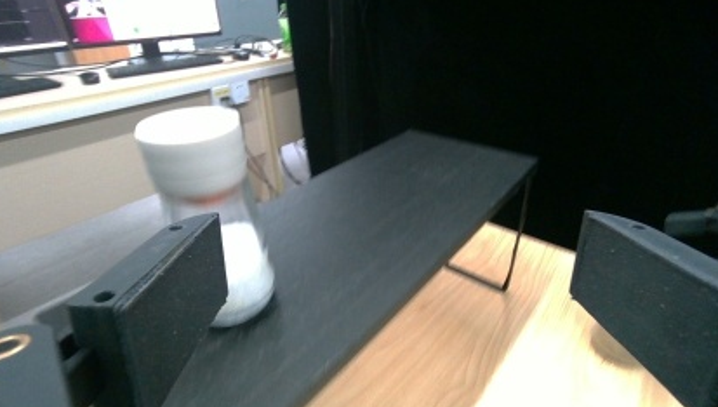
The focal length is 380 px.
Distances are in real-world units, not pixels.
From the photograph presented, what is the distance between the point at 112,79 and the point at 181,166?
1662 mm

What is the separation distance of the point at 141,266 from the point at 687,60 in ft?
3.70

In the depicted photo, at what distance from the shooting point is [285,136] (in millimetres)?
2138

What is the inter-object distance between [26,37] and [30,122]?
37.0cm

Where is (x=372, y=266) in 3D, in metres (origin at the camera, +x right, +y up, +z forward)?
(0.012, -0.053, 0.318)

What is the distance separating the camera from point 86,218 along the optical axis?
1.50 metres

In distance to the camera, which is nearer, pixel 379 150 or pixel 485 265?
pixel 379 150

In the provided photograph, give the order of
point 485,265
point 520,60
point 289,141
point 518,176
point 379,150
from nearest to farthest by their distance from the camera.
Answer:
point 518,176
point 379,150
point 485,265
point 520,60
point 289,141

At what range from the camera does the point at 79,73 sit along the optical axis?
62.80 inches

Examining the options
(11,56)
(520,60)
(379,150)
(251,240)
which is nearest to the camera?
(251,240)

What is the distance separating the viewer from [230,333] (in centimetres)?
26.5

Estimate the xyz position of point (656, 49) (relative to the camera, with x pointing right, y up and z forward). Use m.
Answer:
(0.682, 0.353, 0.864)

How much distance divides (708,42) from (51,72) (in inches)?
86.40

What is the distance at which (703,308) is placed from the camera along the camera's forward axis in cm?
6.7

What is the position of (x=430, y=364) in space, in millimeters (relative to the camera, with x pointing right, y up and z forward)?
(102, -231, 541)

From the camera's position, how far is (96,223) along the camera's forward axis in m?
2.17

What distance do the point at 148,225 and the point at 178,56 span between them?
37.12 inches

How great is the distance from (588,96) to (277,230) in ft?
3.19

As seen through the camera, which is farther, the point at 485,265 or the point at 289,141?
the point at 289,141

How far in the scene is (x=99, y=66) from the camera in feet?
5.52

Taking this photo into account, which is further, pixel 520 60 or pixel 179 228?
pixel 520 60

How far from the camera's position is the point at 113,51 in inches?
69.89

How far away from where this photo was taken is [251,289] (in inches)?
10.37
